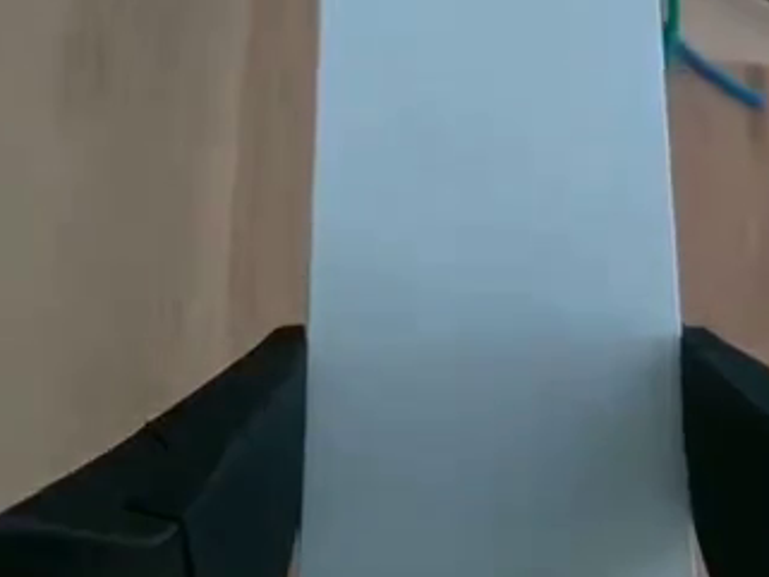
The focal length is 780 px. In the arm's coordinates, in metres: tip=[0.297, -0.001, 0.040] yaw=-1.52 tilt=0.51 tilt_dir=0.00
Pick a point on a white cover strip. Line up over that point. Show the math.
White cover strip: pixel (487, 281)
Spot straight below the gripper: (492, 368)
Error right in the image ≈ -0.001 m
Error up in the image ≈ 0.011 m
Image right, in the arm's axes = (cos(yaw), sin(yaw)) = (cos(-1.52), sin(-1.52)) = (0.051, -0.999)
Image up, in the arm's axes = (-sin(yaw), cos(yaw)) = (0.999, 0.051)
Move = error right × image right + error up × image up = -0.001 × (0.051, -0.999) + 0.011 × (0.999, 0.051) = (0.011, 0.002) m
Target = tip + move = (0.297, -0.001) + (0.011, 0.002) = (0.308, 0.001) m
Length of the move = √(0.011² + 0.002²) = 0.011 m
Lined up before moving (within 0.02 m)? 0.011 < 0.02, so yes
